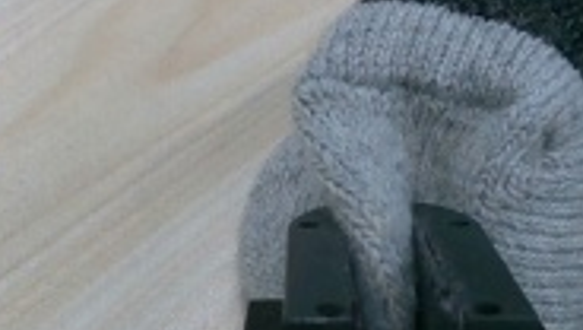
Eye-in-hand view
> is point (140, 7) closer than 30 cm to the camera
yep
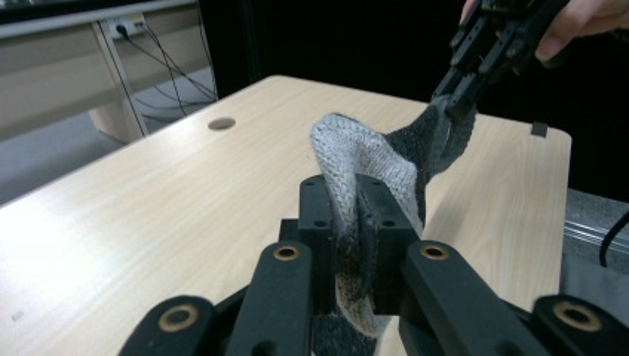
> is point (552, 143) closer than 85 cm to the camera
yep
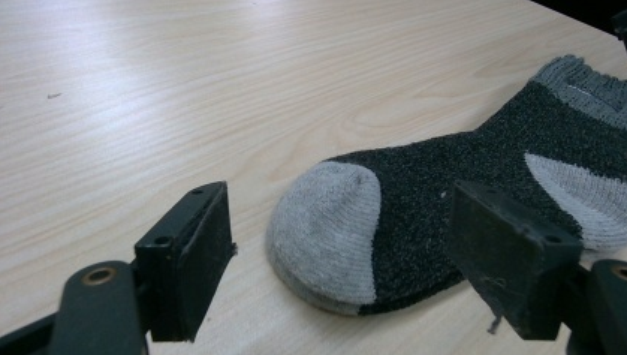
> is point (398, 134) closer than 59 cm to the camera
yep
